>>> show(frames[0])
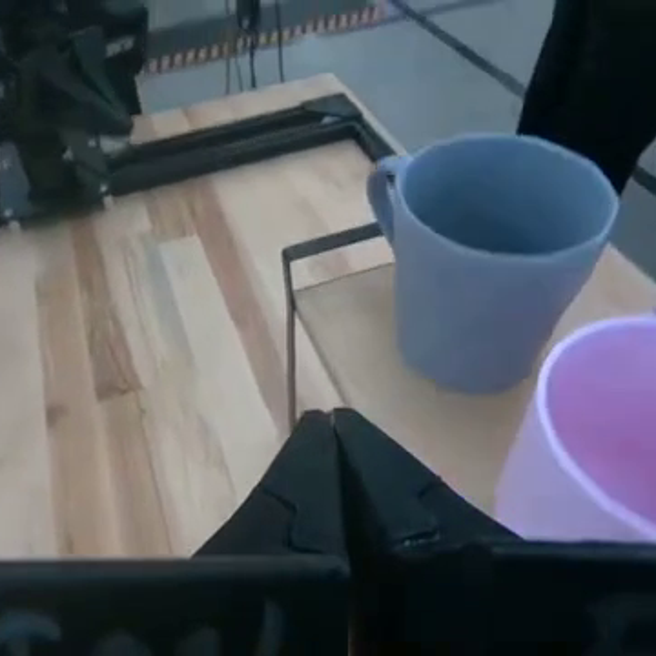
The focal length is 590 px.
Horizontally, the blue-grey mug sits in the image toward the right.
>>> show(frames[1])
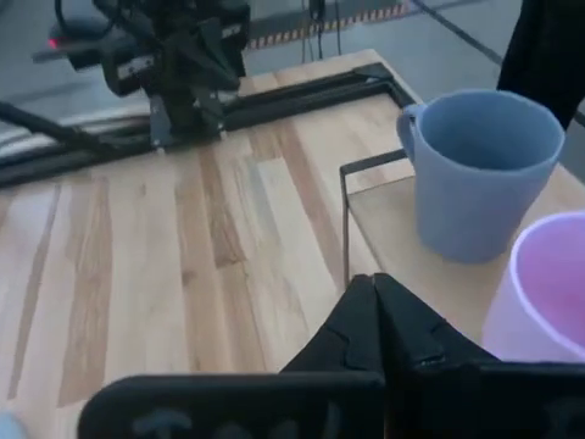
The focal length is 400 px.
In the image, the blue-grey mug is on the right.
